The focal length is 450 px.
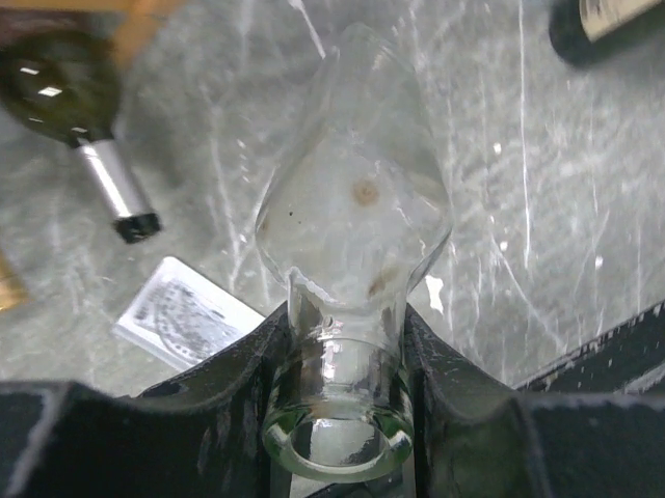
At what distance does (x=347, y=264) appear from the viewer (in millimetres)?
114

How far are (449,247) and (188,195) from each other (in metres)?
0.242

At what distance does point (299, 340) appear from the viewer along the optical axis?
0.105 metres

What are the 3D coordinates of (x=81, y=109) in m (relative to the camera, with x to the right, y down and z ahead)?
(-0.162, -0.091, 0.304)

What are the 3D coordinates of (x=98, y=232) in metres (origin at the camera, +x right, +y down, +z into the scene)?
(-0.198, -0.014, 0.398)

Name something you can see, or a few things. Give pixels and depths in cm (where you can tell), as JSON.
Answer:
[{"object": "green bottle", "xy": [46, 88], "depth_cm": 29.3}, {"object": "clear glass wine bottle", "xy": [352, 197]}]

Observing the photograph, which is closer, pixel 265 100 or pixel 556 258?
pixel 265 100

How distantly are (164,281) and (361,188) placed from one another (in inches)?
12.78

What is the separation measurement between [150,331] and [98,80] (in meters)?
0.207

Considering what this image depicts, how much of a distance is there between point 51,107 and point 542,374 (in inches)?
18.55

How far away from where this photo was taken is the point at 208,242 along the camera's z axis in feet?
1.331

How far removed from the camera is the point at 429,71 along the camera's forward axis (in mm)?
410

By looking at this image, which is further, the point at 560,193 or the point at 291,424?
the point at 560,193

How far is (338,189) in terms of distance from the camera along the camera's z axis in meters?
0.120

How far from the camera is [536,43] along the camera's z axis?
41.6cm

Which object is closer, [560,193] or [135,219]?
[135,219]

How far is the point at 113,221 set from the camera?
0.313 meters

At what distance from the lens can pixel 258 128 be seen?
0.402 metres
